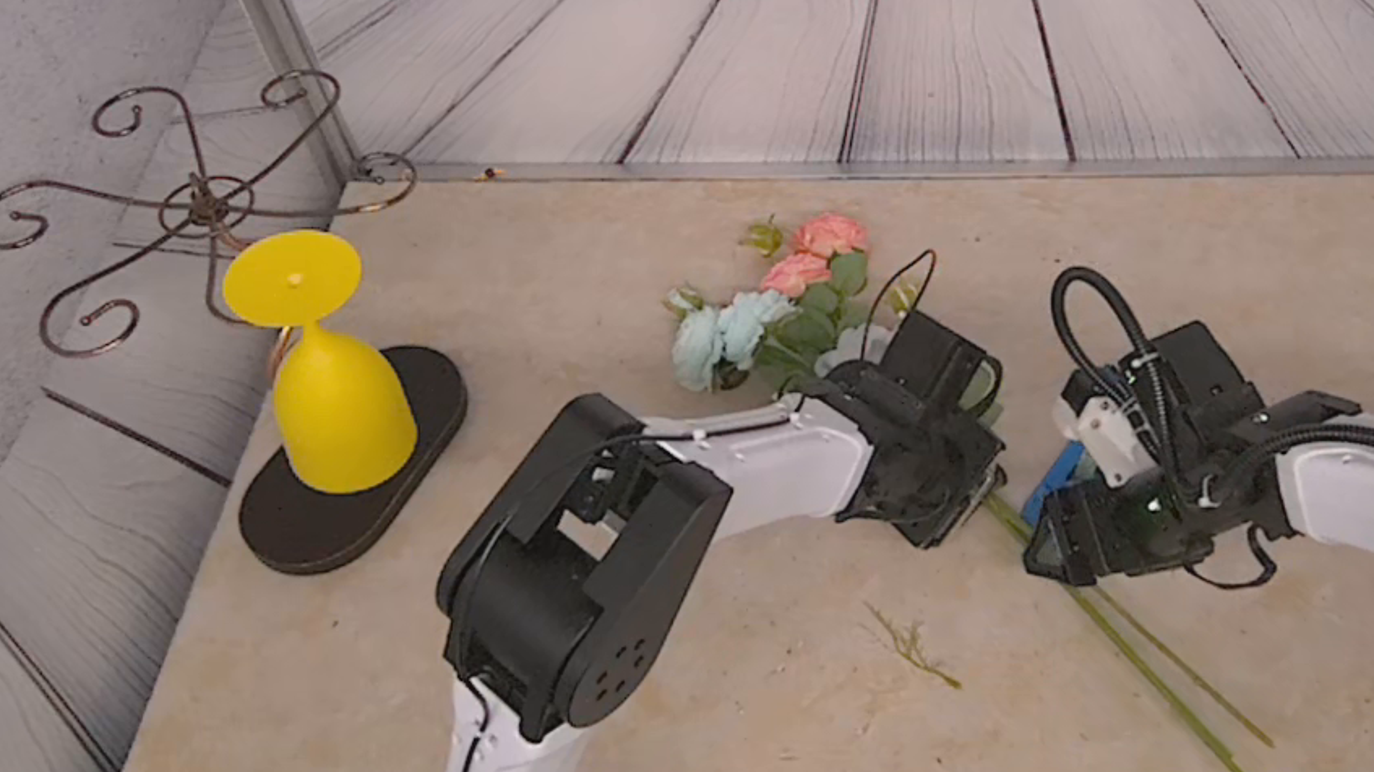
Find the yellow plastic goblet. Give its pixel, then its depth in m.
(336, 407), 0.768 m
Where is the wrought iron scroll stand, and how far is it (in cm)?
(198, 203), 76.7 cm
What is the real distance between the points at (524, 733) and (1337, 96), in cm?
98.8
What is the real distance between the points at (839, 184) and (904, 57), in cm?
15.8
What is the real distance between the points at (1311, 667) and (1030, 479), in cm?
24.8
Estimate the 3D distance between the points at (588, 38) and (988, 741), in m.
0.712
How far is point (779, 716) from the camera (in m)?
0.886
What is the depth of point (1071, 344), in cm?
87.2
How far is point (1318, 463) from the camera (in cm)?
64.4
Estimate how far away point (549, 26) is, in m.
1.153
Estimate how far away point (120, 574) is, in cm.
90.0
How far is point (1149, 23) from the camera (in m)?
1.151
